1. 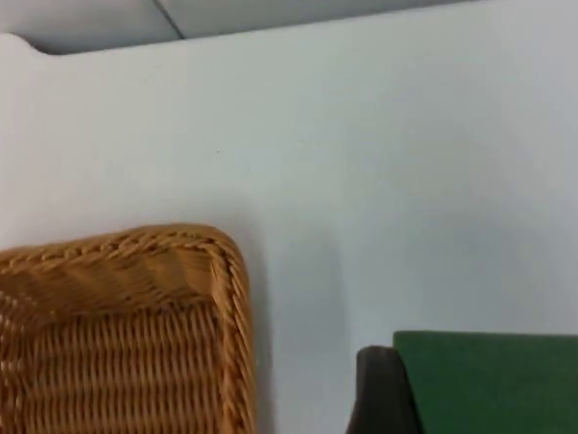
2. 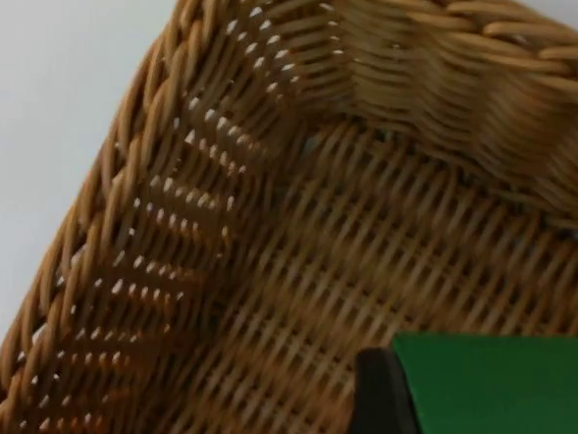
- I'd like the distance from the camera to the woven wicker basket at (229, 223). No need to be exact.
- 204 mm
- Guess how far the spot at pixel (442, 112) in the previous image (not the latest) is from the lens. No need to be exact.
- 384 mm
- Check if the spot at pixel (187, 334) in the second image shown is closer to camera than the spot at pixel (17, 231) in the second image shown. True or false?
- true
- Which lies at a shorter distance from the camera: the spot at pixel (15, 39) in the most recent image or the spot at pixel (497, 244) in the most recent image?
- the spot at pixel (497, 244) in the most recent image
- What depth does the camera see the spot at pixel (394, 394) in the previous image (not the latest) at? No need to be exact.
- 94 mm
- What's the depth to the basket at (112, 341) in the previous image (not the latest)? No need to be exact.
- 380 mm
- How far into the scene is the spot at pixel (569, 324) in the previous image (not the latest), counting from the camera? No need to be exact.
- 330 mm
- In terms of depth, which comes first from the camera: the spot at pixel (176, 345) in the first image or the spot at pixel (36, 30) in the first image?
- the spot at pixel (176, 345) in the first image
